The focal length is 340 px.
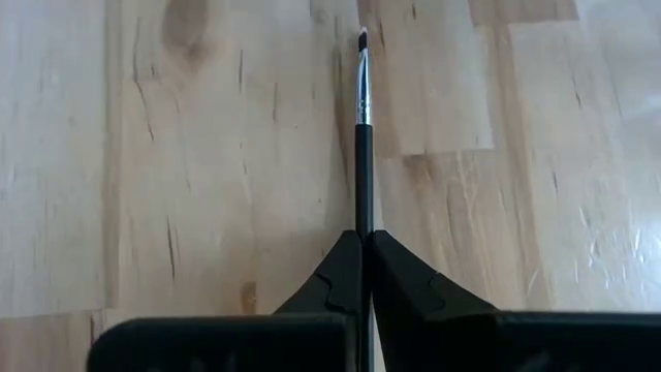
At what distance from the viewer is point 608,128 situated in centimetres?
12.5

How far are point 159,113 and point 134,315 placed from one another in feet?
0.222

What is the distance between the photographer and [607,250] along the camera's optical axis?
0.381 ft

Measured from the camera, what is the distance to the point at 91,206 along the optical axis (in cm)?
11.1

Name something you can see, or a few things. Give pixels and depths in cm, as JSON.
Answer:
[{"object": "thin black brush", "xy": [363, 134], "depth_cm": 11.6}]

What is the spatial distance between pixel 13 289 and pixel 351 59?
0.443 feet

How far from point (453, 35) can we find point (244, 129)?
8.7cm

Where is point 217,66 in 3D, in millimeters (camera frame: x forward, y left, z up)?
(122, 43, 44)

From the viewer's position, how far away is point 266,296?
10.8cm

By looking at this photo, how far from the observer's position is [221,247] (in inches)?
4.34

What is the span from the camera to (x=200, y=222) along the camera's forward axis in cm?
11.1

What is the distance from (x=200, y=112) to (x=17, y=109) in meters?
0.063

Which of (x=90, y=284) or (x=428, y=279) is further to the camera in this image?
(x=90, y=284)

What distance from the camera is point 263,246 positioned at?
111mm

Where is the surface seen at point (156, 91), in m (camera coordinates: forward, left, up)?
(0.119, 0.064, 0.034)

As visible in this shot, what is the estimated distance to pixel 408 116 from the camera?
0.122 meters
